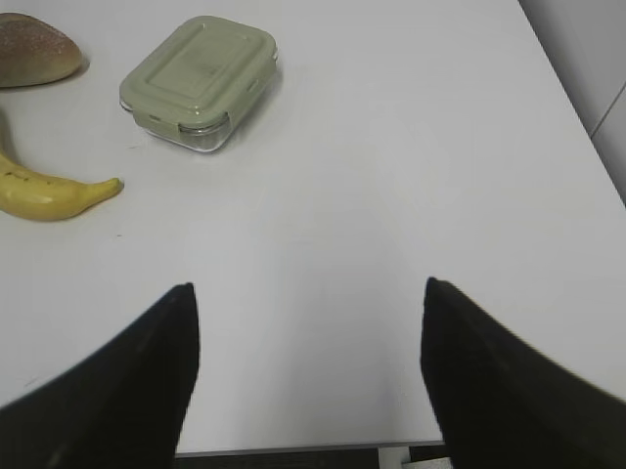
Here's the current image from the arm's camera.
Where in the image do you see the lunch box, and how far from the camera (in inches)?
(201, 83), 16.5 inches

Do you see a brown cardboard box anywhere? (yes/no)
No.

